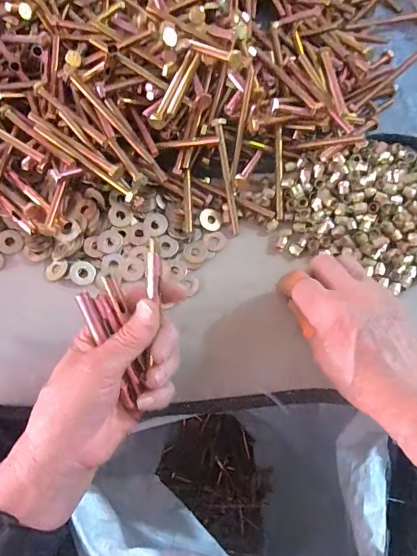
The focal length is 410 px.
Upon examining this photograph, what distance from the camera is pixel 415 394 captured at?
263 mm

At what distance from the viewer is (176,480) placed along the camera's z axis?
689 mm

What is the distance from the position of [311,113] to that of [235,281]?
0.165 metres

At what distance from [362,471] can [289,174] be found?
0.286 metres

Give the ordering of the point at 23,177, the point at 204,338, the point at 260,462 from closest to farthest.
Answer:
the point at 204,338 < the point at 23,177 < the point at 260,462

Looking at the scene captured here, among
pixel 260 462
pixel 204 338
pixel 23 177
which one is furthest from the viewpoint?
pixel 260 462

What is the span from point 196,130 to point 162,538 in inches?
16.20

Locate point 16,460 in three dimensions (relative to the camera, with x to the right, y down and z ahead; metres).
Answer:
(-0.120, 0.114, 0.258)

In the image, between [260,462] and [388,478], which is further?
[260,462]

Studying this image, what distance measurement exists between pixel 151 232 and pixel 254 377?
15.5cm

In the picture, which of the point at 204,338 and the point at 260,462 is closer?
the point at 204,338

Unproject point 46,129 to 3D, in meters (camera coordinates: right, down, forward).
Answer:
(-0.139, -0.127, 0.353)

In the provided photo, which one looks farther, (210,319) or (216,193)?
(216,193)

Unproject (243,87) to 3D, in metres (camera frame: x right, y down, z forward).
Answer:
(0.031, -0.168, 0.363)

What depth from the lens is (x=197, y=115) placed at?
380mm

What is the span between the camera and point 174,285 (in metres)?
0.289

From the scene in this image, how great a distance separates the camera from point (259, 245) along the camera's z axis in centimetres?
37.5

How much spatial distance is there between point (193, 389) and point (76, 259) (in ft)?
0.498

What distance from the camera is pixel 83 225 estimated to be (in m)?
0.365

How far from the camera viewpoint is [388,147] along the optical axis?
0.387m

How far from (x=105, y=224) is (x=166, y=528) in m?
0.336

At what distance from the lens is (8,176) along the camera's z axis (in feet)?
1.223

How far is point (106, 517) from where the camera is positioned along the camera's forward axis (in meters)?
0.364
